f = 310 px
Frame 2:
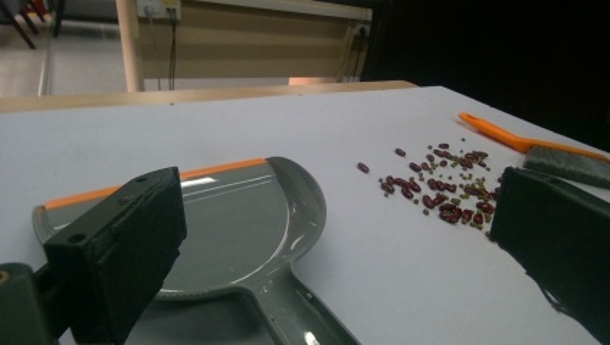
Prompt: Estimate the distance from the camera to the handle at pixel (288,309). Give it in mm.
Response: 148 mm

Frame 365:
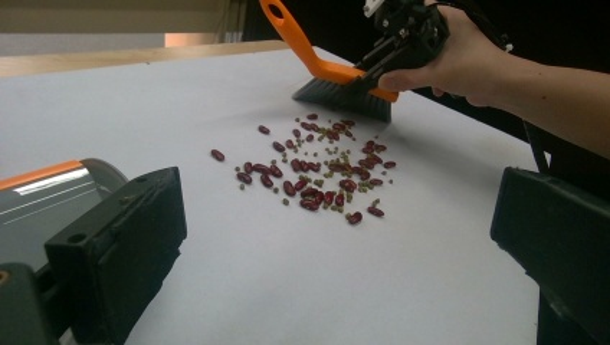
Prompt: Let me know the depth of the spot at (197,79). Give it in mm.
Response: 414 mm

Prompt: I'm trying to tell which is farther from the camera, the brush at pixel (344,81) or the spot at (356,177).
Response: The brush at pixel (344,81)

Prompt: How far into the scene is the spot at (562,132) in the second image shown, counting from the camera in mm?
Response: 320 mm

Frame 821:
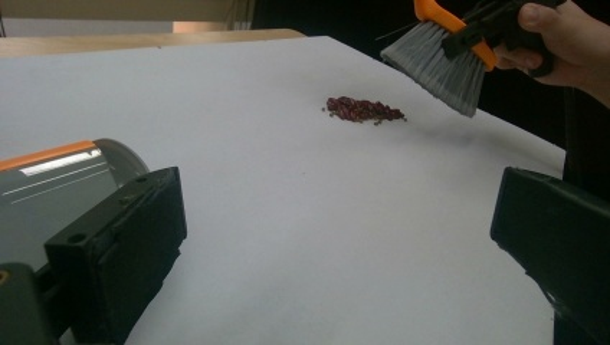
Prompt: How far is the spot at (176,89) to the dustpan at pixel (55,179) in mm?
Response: 168 mm

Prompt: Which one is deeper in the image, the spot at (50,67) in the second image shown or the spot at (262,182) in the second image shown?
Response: The spot at (50,67) in the second image shown

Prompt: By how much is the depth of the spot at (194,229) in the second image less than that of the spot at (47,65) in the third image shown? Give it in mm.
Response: 93 mm

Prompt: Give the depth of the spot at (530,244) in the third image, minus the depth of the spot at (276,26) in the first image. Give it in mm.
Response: -1474 mm

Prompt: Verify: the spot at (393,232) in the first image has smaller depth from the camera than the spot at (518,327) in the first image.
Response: No

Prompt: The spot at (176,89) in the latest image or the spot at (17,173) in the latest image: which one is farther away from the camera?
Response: The spot at (176,89) in the latest image

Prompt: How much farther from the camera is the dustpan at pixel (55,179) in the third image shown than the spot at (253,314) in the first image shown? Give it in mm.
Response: 28 mm

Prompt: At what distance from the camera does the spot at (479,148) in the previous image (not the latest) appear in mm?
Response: 461 mm

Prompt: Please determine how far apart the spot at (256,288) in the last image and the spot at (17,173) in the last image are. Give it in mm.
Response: 167 mm

